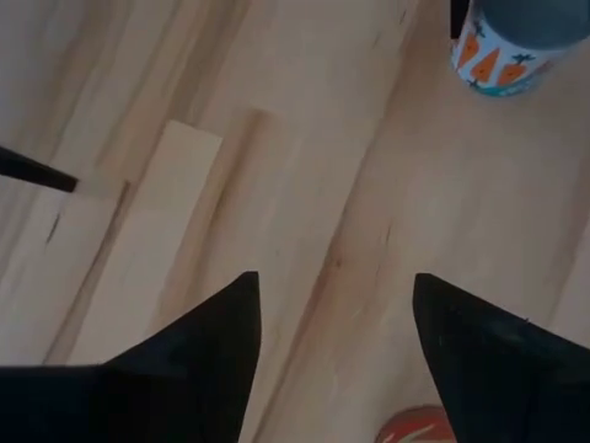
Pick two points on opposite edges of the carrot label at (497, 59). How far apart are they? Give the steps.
Real span ~ 5.0 cm
Endpoints: (457, 41), (539, 78)
Apparent span = sqrt((539 - 457)**2 + (78 - 41)**2) = 90 px
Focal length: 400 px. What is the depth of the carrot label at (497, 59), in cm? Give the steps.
Distance from the camera = focal length * real span / apparent span = 400 * 5.0 / 90 = 22.2 cm
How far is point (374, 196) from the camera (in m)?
0.255
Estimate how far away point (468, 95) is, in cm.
25.3
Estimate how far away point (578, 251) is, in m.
0.238
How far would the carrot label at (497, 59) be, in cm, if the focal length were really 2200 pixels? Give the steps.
Distance from the camera = focal length * real span / apparent span = 2200 * 5.0 / 90 = 122.2 cm
